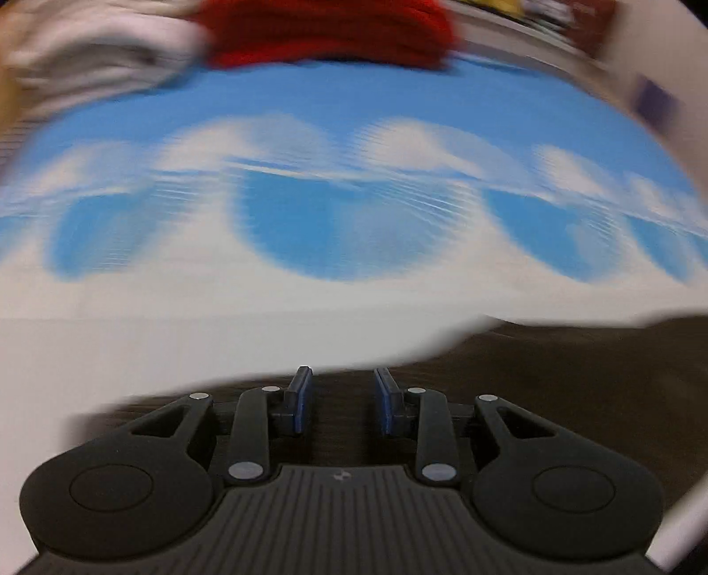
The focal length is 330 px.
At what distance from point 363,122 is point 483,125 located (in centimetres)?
21.7

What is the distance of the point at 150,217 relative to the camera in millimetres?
329

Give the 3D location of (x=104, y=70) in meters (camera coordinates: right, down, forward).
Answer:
(-0.559, -0.519, 0.470)

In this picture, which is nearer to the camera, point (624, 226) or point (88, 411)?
point (88, 411)

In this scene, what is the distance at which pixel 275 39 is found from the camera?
21.28 inches

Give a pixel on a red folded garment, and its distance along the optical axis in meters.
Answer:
(327, 30), 0.534 meters

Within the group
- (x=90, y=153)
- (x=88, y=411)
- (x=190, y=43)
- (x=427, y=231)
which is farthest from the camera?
(x=190, y=43)

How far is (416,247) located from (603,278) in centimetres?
26.3

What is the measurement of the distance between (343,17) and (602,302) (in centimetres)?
68.7

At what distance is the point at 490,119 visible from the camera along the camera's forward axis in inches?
19.71

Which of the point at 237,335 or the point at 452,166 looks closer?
the point at 237,335

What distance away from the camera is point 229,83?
52.2cm

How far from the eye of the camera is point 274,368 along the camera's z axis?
25.4cm

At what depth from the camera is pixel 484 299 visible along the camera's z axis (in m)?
0.30

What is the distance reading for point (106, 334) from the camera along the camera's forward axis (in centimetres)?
25.3

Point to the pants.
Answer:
(574, 397)

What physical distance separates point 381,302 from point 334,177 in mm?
176

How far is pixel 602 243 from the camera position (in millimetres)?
361

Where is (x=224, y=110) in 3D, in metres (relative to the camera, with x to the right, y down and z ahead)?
(-0.202, -0.306, 0.463)
